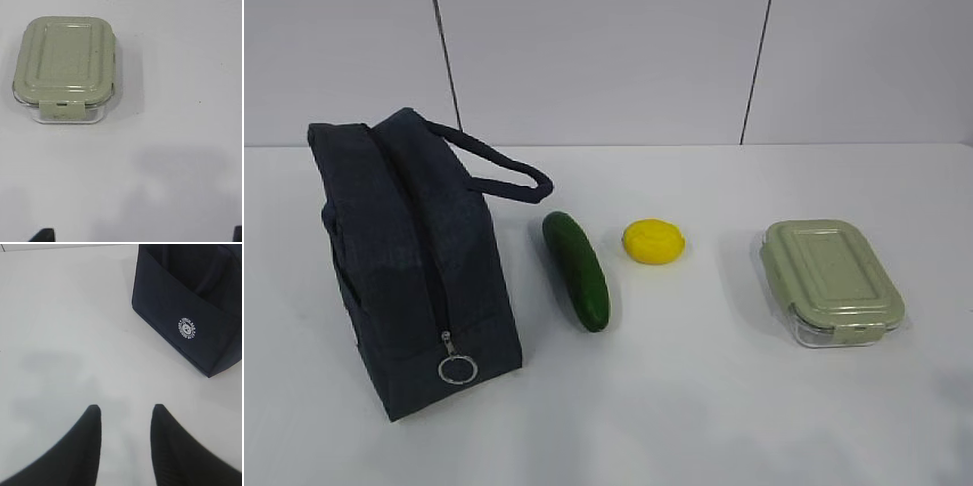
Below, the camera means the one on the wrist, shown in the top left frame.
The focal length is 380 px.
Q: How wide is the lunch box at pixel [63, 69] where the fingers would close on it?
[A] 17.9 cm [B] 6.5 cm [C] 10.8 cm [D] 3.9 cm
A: C
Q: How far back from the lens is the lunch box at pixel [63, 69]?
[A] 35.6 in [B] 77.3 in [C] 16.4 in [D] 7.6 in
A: C
